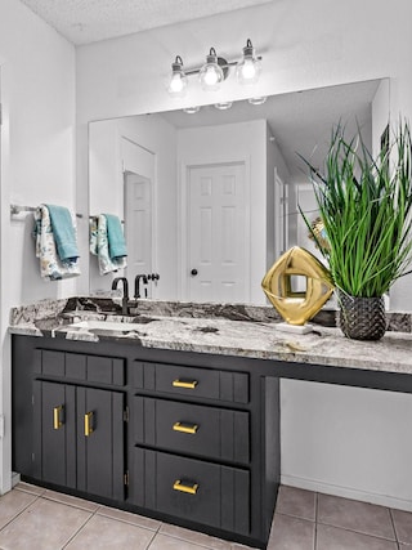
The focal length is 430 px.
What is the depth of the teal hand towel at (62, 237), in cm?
233.4
